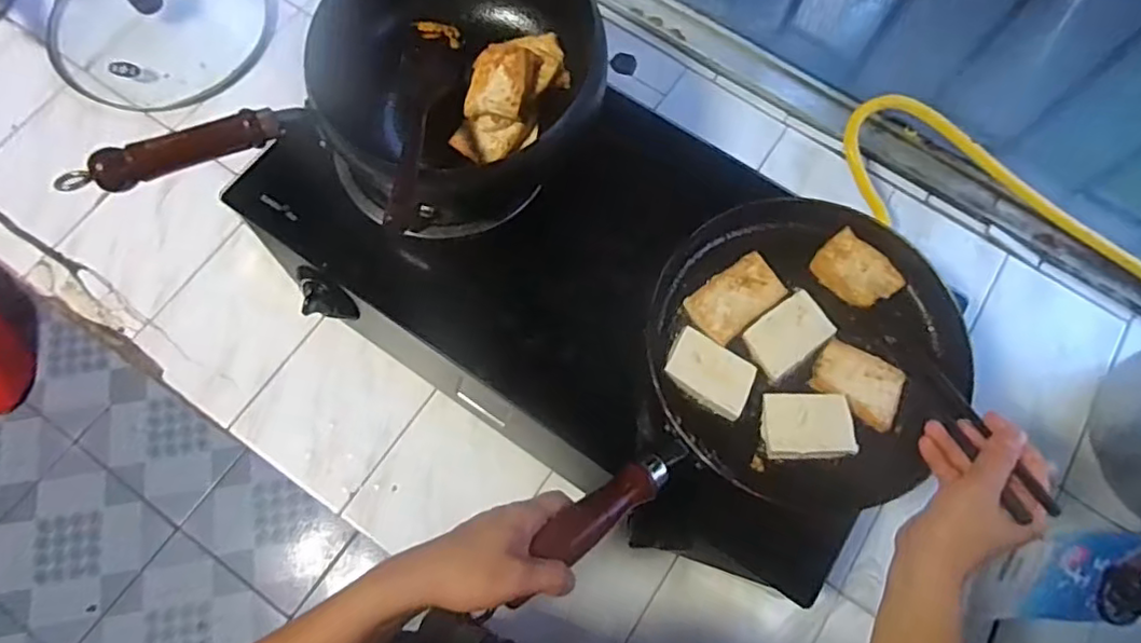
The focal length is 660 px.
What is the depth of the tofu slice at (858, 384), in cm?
59.8
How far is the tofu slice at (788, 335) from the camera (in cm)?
61.0
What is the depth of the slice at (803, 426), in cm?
57.9
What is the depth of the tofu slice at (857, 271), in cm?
62.8
